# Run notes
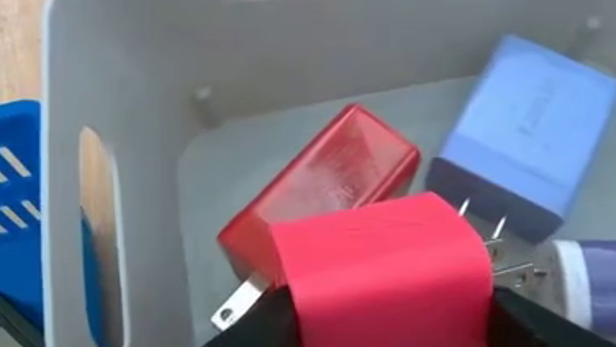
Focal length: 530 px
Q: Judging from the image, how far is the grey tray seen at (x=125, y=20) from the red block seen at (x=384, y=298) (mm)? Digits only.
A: 108
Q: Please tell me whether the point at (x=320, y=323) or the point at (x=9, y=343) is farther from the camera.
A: point at (x=9, y=343)
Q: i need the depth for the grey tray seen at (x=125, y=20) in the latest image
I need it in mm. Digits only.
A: 153
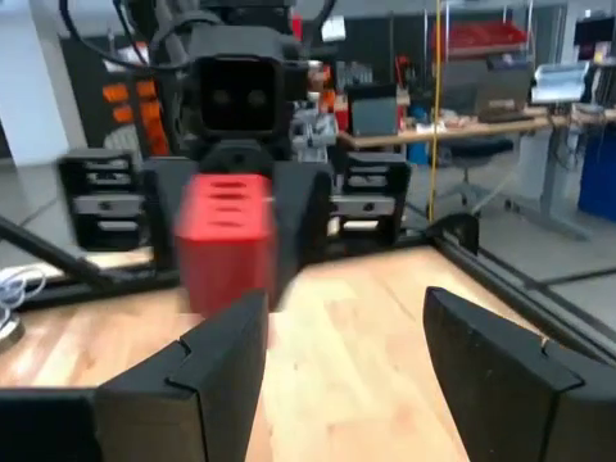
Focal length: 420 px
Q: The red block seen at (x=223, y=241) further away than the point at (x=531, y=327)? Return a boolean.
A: false
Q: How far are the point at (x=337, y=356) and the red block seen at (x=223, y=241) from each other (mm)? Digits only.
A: 335
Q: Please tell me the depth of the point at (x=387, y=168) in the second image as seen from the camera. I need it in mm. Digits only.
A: 236
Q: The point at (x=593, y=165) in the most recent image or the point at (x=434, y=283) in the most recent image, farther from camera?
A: point at (x=593, y=165) in the most recent image
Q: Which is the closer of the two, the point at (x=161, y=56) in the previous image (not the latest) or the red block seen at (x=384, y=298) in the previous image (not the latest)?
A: red block seen at (x=384, y=298) in the previous image (not the latest)
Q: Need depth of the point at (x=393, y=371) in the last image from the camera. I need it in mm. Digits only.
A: 404
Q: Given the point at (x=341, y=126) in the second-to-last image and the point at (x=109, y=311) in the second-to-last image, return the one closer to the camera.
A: point at (x=341, y=126) in the second-to-last image
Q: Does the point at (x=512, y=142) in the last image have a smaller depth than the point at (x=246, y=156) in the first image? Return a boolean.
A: false
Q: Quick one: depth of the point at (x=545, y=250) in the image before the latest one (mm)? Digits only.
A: 154
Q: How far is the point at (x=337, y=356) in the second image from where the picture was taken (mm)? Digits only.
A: 434
